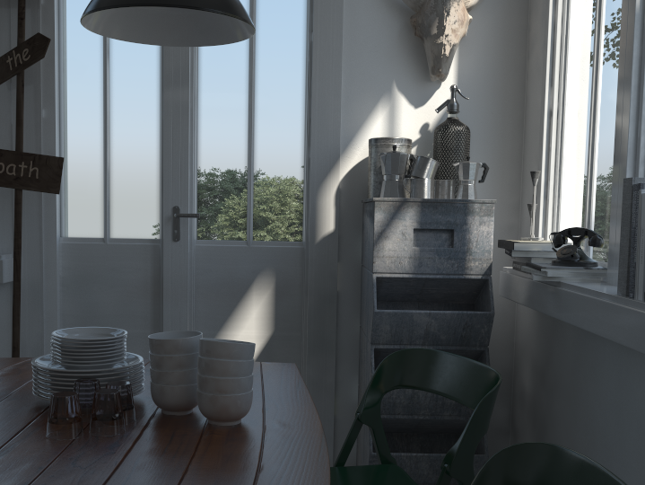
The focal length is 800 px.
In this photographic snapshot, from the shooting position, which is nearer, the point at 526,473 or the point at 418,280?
the point at 526,473

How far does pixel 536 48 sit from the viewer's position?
12.5ft

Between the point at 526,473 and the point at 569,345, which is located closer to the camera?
the point at 526,473

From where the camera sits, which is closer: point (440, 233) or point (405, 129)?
point (440, 233)

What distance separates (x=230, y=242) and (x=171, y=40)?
42.4 inches

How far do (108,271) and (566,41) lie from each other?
2.41m

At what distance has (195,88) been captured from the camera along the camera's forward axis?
3961 millimetres

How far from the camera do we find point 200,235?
4012 mm

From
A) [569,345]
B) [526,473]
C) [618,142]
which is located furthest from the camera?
[569,345]

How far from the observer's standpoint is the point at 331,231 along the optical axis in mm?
3948

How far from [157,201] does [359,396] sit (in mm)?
1400

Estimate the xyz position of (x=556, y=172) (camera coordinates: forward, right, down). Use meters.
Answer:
(3.59, 1.04, -0.31)

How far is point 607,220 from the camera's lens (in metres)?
3.04

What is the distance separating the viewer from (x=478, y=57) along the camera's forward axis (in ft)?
13.0

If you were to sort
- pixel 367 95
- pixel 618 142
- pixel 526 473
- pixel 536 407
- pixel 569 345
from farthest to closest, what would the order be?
pixel 367 95 > pixel 536 407 > pixel 569 345 > pixel 618 142 > pixel 526 473

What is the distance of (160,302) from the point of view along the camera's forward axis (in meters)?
4.00

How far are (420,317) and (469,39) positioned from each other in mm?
1495

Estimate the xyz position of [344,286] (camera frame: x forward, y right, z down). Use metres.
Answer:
(3.98, 0.11, 0.22)

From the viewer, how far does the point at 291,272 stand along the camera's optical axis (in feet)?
13.2

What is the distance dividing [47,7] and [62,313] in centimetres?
149

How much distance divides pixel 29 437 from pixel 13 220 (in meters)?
2.34

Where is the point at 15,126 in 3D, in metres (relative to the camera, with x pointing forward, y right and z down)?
(3.73, -1.44, -0.54)

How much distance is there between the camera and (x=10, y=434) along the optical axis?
1822 millimetres
